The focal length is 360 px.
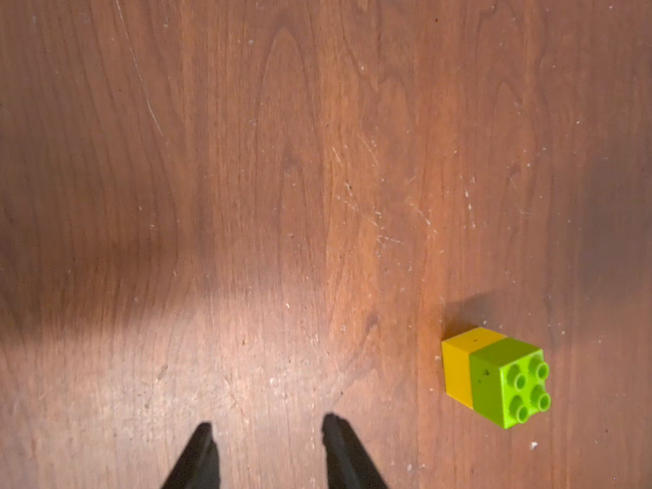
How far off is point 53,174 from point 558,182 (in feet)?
0.94

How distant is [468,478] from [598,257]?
0.551ft

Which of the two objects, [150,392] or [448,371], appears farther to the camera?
[448,371]

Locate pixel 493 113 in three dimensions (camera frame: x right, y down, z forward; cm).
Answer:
(9.7, -7.3, 22.3)

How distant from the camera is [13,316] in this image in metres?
0.12

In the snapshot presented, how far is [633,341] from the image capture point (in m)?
0.31

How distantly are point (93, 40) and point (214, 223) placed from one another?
83 millimetres

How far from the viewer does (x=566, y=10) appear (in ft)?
0.79

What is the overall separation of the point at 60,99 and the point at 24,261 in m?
0.06

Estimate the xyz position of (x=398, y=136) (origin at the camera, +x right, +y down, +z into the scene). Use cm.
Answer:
(3.7, -5.4, 19.4)

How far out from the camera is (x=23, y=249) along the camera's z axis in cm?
12.2

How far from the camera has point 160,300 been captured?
0.15 meters

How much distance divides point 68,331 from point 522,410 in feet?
0.73

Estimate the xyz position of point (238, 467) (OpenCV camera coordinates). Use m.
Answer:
(-0.043, 0.099, 0.173)

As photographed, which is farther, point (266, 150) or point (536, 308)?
point (536, 308)

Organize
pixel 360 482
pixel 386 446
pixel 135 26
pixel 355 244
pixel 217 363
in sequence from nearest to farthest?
pixel 360 482 < pixel 135 26 < pixel 217 363 < pixel 355 244 < pixel 386 446

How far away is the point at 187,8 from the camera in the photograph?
0.14m

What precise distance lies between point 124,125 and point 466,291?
0.20 m

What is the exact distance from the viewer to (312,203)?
176mm

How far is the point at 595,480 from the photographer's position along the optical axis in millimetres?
308

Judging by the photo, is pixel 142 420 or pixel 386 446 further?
pixel 386 446

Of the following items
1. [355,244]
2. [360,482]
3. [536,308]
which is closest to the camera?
[360,482]

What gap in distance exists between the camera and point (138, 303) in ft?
0.47
